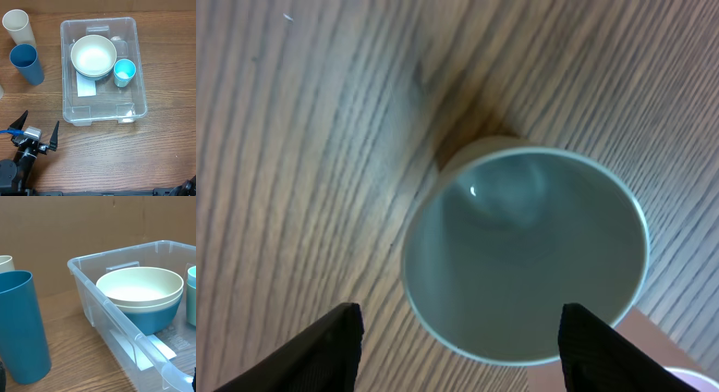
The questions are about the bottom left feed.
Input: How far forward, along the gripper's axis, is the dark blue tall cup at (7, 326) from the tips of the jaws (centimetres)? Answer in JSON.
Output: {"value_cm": 14.1}
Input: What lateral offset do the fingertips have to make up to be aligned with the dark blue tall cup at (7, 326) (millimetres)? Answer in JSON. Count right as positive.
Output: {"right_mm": -121}
